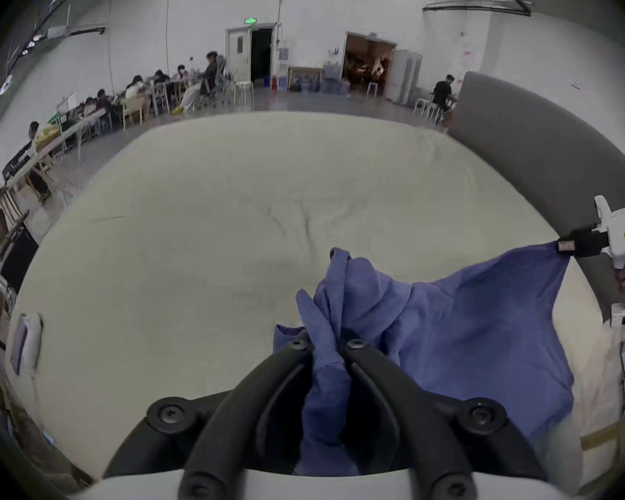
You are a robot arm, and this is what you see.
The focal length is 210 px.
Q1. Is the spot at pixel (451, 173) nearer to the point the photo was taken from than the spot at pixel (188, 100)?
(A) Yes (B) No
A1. A

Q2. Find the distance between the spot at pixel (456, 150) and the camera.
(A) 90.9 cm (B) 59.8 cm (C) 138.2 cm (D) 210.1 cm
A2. A

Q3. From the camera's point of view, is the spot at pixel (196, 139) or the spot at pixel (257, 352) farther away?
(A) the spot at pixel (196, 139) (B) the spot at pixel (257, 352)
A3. A

